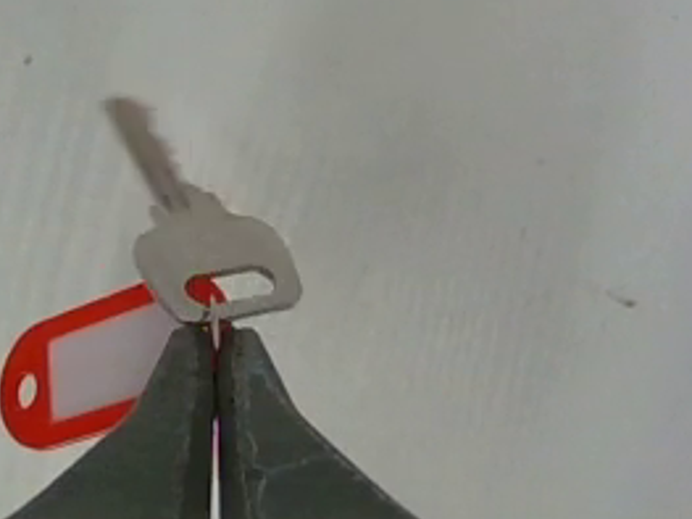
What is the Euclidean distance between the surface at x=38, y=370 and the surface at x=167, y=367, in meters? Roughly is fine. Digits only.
0.12

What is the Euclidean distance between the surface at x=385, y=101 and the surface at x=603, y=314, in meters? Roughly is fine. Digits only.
0.08

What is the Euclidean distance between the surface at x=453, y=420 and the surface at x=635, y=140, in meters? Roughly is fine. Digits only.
0.08

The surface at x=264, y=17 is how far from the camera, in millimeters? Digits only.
231

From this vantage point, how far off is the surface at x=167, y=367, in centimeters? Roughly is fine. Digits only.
12

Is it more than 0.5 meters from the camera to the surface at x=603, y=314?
no

